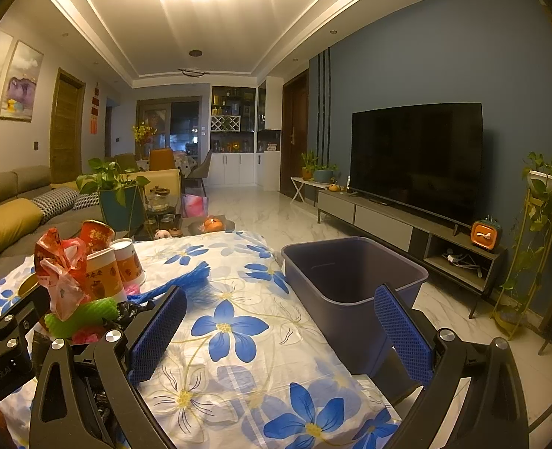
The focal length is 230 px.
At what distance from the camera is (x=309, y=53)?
8.868 ft

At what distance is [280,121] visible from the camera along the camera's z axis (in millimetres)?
4228

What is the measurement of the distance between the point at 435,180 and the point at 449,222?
31.0 centimetres

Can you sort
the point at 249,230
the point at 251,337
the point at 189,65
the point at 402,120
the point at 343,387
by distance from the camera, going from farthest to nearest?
the point at 189,65, the point at 249,230, the point at 402,120, the point at 251,337, the point at 343,387

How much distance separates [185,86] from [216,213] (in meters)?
3.176

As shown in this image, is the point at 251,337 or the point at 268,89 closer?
the point at 251,337

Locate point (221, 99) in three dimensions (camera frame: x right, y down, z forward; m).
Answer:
(-1.175, -2.673, 4.299)

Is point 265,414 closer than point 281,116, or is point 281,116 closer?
point 265,414

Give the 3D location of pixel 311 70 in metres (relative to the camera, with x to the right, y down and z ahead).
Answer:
(0.531, -2.340, 2.911)

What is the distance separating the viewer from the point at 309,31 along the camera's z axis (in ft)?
6.958

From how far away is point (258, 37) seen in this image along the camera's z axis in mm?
2545

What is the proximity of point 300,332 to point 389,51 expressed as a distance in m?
2.348

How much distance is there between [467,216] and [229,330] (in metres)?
1.440

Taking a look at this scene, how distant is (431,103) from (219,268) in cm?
180.6

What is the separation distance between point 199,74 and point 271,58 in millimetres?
1384

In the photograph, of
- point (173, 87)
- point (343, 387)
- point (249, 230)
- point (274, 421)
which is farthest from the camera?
point (173, 87)

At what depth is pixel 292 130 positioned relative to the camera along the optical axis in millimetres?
3858

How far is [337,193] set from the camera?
89.95 inches

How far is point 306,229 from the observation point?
7.970 feet

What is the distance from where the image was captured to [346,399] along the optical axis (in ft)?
0.679

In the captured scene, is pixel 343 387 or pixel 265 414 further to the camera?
pixel 343 387

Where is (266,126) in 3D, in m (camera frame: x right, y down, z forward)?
(-0.195, -1.911, 4.232)

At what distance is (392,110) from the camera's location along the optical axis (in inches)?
59.52
